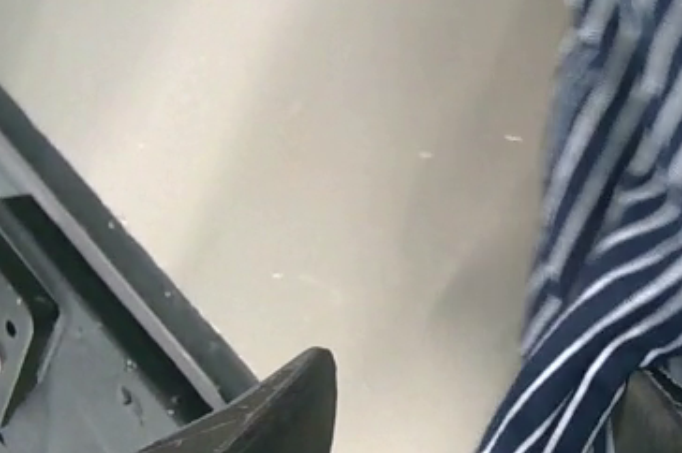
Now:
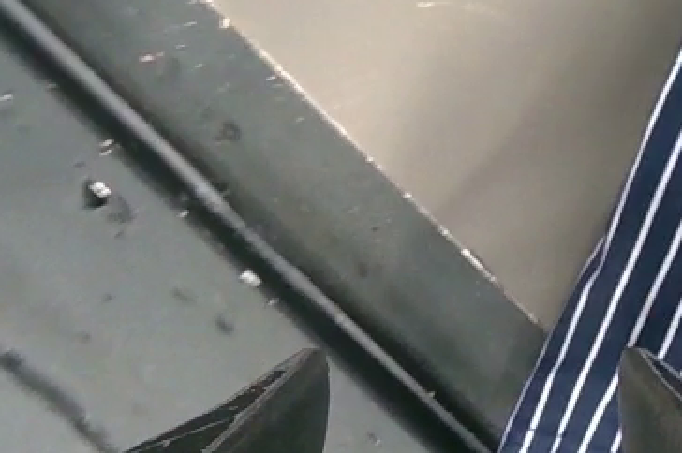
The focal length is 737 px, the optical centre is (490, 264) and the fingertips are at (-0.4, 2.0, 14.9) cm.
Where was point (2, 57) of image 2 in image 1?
[77, 305]
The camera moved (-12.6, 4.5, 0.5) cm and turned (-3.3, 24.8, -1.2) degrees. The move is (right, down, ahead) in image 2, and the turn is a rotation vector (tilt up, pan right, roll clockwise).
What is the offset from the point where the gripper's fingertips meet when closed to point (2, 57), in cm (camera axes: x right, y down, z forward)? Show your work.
Same point in image 1: (77, 305)
Lens distortion: small
Without the rotation = (77, 305) rotated by (3.3, -24.8, 1.2) degrees = (-526, 254)
Parallax in x = -526 - 2 = -528 px
Pixels from centre = -526 - 490 = -1016 px
Depth = (focal length · move right - pixels from centre · move ahead) / parallax = (737 · (-12.6) - (-1016) · 0.5) / (-528) = (-9286.2 - (-508)) / (-528) = -8778.2 / (-528) = 16.6 cm
Right of the camera ≈ -11.2 cm
Down from the camera ≈ -4.8 cm
Offset = (right, down, depth) - fingertips = (-11.2, -4.8, 16.6) - (-0.4, 2.0, 14.9) = (-10.8, -6.8, 1.7) cm
If I closed now, would that point be between the fingertips? no
